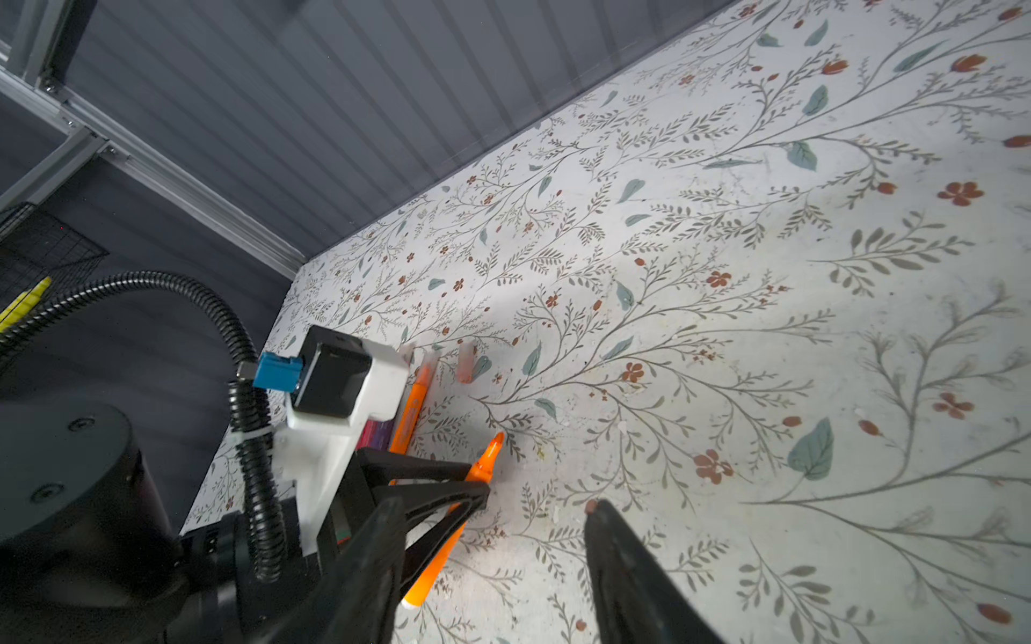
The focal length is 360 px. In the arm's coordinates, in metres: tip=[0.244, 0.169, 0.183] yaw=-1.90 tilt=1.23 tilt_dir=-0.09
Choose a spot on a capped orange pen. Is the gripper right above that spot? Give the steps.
Capped orange pen: pixel (412, 404)
Spot straight below the gripper: (662, 579)
Error right in the image ≈ -0.204 m
Error up in the image ≈ 0.152 m
Image right, in the arm's axes = (cos(yaw), sin(yaw)) = (cos(-1.90), sin(-1.90)) = (-0.323, -0.946)
Image up, in the arm's axes = (-sin(yaw), cos(yaw)) = (0.946, -0.323)
Move = error right * image right + error up * image up = -0.204 * (-0.323, -0.946) + 0.152 * (0.946, -0.323) = (0.210, 0.144) m
Goal = tip + move = (0.244, 0.169) + (0.210, 0.144) = (0.454, 0.313) m
Distance to move = sqrt(0.210^2 + 0.144^2) = 0.255 m
Lined up (within 0.02 m)? 0.255 >= 0.02, so no
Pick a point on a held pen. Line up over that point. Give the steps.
Held pen: pixel (484, 460)
Spot straight below the gripper: (662, 579)
Error right in the image ≈ -0.086 m
Error up in the image ≈ 0.064 m
Image right, in the arm's axes = (cos(yaw), sin(yaw)) = (cos(-1.90), sin(-1.90)) = (-0.323, -0.946)
Image up, in the arm's axes = (-sin(yaw), cos(yaw)) = (0.946, -0.323)
Move = error right * image right + error up * image up = -0.086 * (-0.323, -0.946) + 0.064 * (0.946, -0.323) = (0.088, 0.061) m
Goal = tip + move = (0.244, 0.169) + (0.088, 0.061) = (0.332, 0.230) m
Distance to move = sqrt(0.088^2 + 0.061^2) = 0.107 m
Lined up already (within 0.02 m)? 0.107 >= 0.02, so no
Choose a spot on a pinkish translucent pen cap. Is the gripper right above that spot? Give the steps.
Pinkish translucent pen cap: pixel (466, 363)
Spot straight below the gripper: (662, 579)
Error right in the image ≈ -0.139 m
Error up in the image ≈ 0.177 m
Image right, in the arm's axes = (cos(yaw), sin(yaw)) = (cos(-1.90), sin(-1.90)) = (-0.323, -0.946)
Image up, in the arm's axes = (-sin(yaw), cos(yaw)) = (0.946, -0.323)
Move = error right * image right + error up * image up = -0.139 * (-0.323, -0.946) + 0.177 * (0.946, -0.323) = (0.212, 0.074) m
Goal = tip + move = (0.244, 0.169) + (0.212, 0.074) = (0.456, 0.243) m
Distance to move = sqrt(0.212^2 + 0.074^2) = 0.225 m
Lined up (within 0.02 m)? 0.225 >= 0.02, so no
